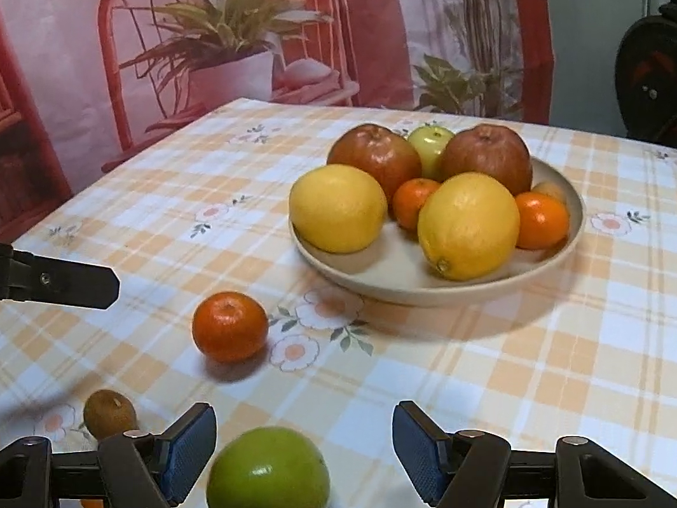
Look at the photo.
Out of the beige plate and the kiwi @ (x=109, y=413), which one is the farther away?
The beige plate
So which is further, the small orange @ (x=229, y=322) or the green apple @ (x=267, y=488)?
The small orange
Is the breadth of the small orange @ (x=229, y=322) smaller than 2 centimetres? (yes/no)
No
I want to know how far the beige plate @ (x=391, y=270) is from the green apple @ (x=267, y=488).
18.5 centimetres
